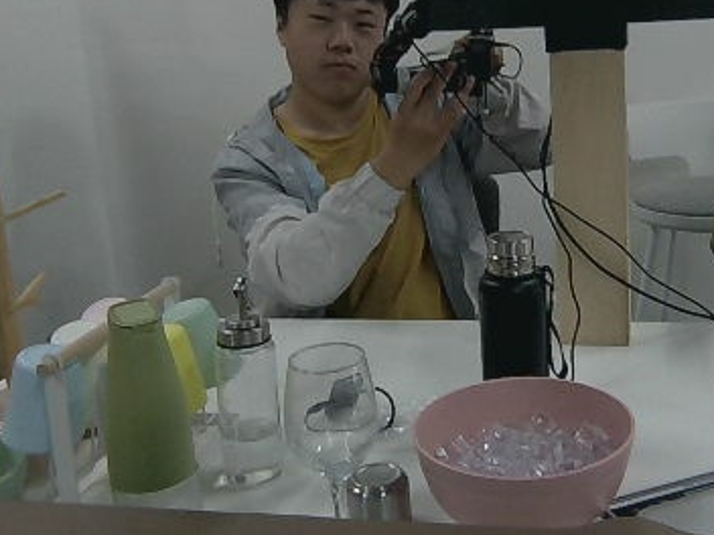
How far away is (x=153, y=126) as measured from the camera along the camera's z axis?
9.041 feet

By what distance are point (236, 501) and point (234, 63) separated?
1.879 m

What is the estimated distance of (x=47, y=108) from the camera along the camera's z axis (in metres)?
2.811

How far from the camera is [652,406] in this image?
105.7 cm

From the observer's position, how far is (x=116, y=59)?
2.723m

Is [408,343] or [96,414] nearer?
[96,414]

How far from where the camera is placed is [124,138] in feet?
9.143

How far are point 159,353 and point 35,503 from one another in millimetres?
145

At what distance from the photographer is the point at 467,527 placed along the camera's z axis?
68.2 centimetres

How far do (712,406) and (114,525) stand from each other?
651 millimetres

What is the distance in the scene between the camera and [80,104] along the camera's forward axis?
2786 millimetres

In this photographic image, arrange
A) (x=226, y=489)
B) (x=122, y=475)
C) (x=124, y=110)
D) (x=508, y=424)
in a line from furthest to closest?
(x=124, y=110) > (x=226, y=489) > (x=508, y=424) > (x=122, y=475)

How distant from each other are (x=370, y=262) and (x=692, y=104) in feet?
3.899

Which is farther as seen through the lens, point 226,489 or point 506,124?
point 506,124

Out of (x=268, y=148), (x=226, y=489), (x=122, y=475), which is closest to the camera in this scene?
(x=122, y=475)

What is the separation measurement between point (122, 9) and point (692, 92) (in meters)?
1.580

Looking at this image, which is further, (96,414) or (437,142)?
(437,142)

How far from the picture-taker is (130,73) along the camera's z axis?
8.943 feet

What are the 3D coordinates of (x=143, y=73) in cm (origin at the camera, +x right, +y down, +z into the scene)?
(-60.1, -55.0, 271.8)

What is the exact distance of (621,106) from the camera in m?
1.145

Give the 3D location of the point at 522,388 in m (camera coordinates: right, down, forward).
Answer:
(0.161, 0.118, 0.922)

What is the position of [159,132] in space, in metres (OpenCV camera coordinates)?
(-0.561, -0.388, 2.757)

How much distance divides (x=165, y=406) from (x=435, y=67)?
60.8 cm
